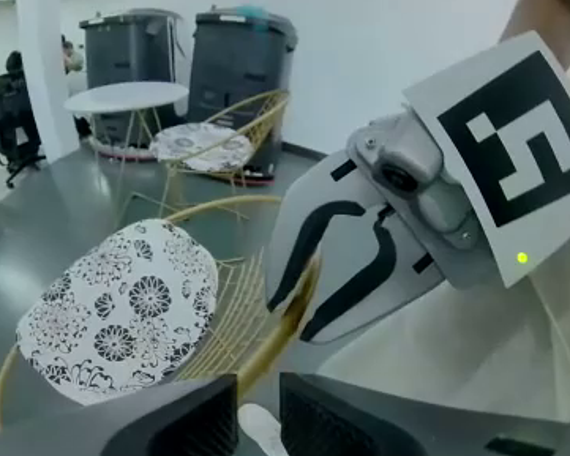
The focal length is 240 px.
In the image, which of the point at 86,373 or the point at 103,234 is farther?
the point at 103,234

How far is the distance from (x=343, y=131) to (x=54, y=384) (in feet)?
7.680

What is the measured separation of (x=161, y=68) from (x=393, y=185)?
1932mm

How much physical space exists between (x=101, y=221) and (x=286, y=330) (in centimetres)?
140.0

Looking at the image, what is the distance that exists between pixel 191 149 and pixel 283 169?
1097 millimetres

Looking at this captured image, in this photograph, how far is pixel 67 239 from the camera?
97.5 cm

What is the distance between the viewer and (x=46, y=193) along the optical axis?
3.876ft

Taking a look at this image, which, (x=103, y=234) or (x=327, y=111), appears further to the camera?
(x=327, y=111)

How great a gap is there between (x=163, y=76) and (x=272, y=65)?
33.22 inches

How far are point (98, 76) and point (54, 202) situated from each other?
0.910 m

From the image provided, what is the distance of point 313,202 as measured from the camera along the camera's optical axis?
0.468 feet

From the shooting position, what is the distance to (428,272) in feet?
0.416

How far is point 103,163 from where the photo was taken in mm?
1517

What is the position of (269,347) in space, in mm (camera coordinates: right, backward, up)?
(-10, -150, -82)

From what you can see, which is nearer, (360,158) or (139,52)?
(360,158)

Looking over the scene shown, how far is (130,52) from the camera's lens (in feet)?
3.775

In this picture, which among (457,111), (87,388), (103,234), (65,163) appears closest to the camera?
(457,111)

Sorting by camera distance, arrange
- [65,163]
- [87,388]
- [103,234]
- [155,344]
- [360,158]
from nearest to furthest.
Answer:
[360,158] → [87,388] → [155,344] → [103,234] → [65,163]

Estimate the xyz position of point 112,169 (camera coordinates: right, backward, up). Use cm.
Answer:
(-123.8, -148.0, 45.6)

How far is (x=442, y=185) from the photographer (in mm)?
105

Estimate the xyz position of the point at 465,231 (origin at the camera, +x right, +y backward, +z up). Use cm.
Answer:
(9.1, -10.7, 0.0)

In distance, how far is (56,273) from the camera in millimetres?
822

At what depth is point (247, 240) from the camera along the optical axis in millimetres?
1229
